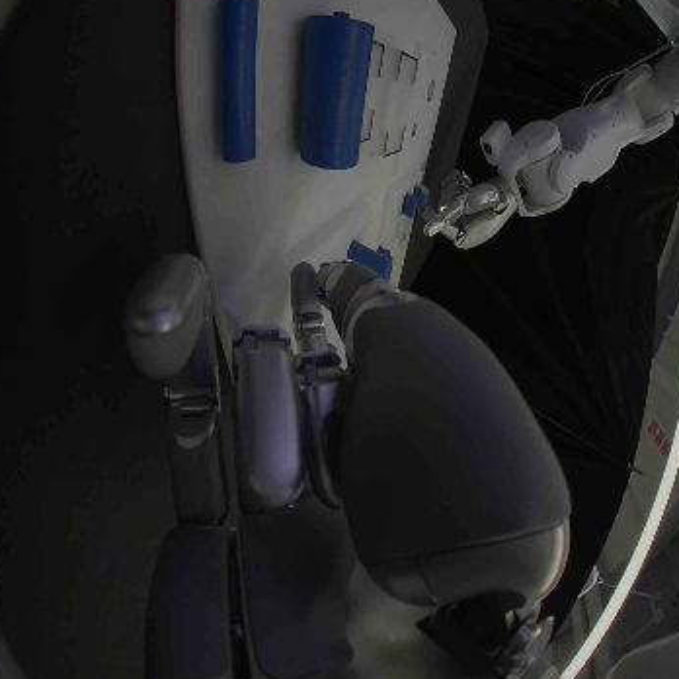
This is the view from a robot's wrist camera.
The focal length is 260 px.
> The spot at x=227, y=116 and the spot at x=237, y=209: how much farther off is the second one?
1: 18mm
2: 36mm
2
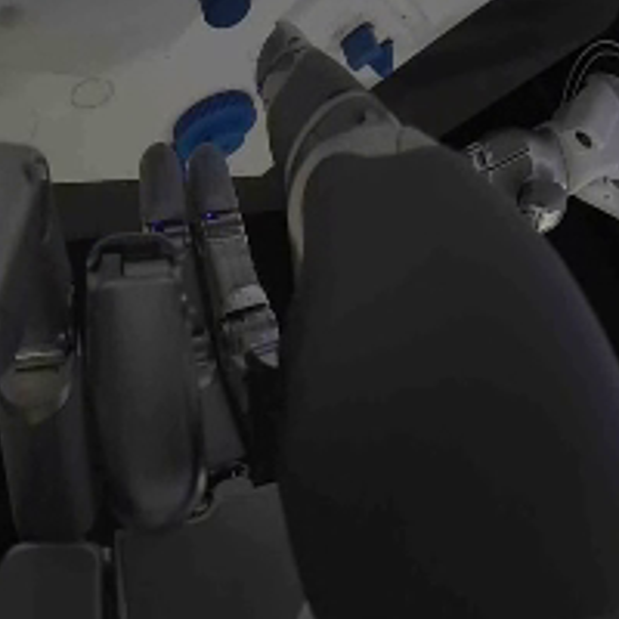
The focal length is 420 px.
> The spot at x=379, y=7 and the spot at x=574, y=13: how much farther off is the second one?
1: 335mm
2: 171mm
2
